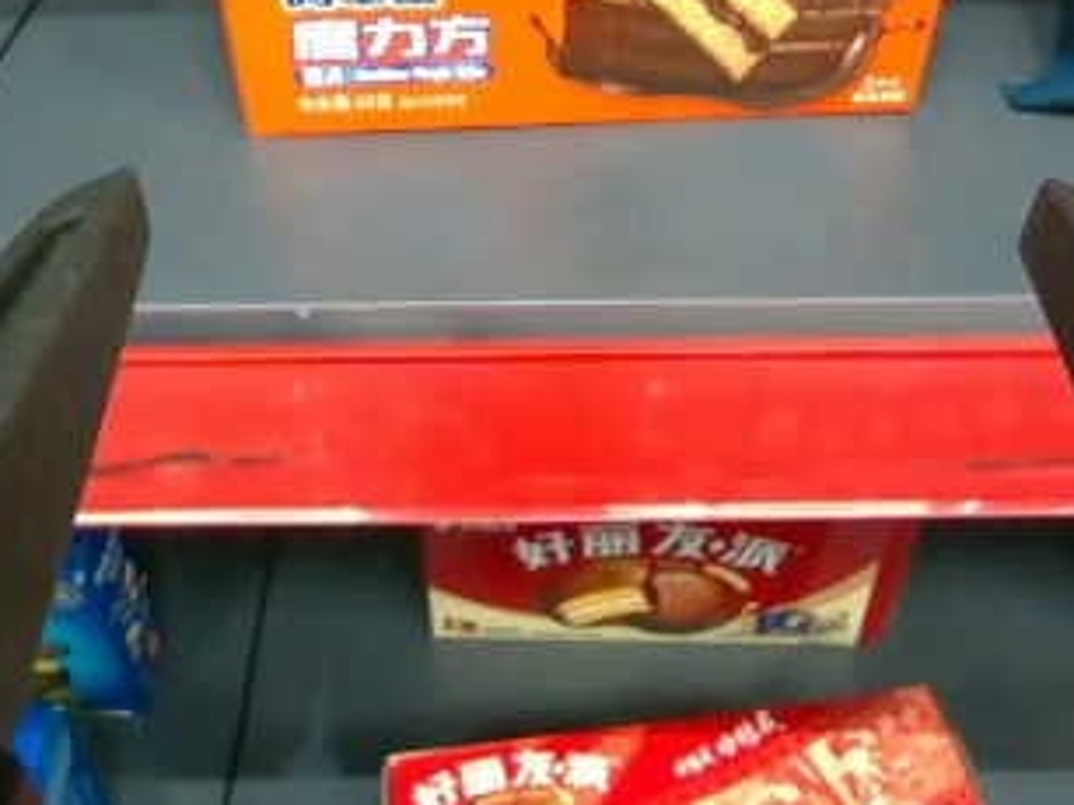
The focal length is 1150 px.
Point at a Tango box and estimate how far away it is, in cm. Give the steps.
Position in the image: (834, 778)
Endpoints: (386, 771), (970, 771)
Size in the image = 970 − 386 = 584 px
True size ≈ 24.6 cm
Distance = focal length × true size / size in the image = 1150 × 24.6 / 584 = 48.4 cm
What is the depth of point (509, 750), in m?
0.49
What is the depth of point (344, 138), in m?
0.30
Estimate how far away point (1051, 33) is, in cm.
34.1
